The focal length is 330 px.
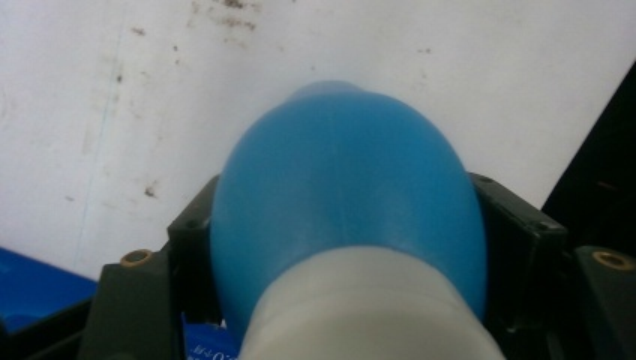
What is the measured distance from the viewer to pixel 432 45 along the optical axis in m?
0.20

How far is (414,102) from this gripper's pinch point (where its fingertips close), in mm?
119

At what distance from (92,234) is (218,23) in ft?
0.57

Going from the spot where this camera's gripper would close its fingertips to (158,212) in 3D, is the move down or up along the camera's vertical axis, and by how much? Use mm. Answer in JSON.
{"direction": "down", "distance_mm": 21}

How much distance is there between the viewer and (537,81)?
7.97 inches

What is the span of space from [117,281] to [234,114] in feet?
0.52

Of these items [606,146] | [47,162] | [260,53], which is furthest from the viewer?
[606,146]

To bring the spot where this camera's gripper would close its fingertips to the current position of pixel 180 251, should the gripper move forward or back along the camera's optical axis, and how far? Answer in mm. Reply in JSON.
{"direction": "back", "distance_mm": 33}

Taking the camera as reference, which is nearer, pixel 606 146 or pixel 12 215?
pixel 12 215

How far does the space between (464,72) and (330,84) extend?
3.28 inches

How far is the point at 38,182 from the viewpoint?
22.3 cm

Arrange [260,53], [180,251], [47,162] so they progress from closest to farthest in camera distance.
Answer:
[180,251] → [260,53] → [47,162]

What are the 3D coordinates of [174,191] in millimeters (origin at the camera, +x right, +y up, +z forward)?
(-99, -8, 224)

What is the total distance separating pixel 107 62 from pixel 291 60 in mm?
115

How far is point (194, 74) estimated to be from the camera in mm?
203

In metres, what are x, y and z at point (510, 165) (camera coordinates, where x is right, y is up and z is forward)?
(0.129, 0.010, 0.218)

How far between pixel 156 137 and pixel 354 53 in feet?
0.46

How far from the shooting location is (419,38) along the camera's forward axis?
0.20 meters

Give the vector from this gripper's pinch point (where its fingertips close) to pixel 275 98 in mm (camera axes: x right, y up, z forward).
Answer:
(-37, 54, 95)

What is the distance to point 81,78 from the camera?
20.5 centimetres

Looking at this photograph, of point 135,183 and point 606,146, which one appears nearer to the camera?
point 135,183

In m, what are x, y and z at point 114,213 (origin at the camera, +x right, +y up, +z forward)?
(-0.144, -0.024, 0.229)

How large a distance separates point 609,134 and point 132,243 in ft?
1.42

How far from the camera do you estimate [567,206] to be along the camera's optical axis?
1.105 feet

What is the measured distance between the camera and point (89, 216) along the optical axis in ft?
0.76

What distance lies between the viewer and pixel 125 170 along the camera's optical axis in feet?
0.72

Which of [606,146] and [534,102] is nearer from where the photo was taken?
[534,102]
